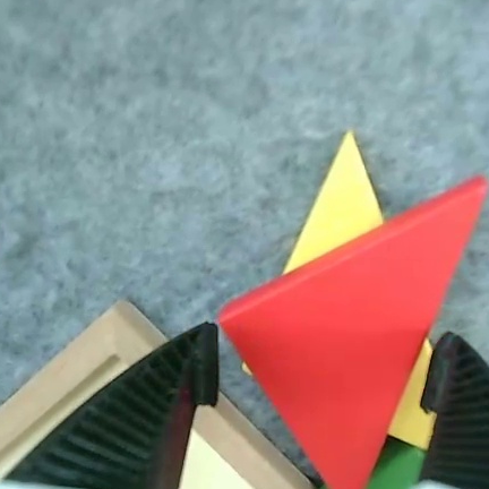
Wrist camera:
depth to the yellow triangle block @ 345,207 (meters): 0.122
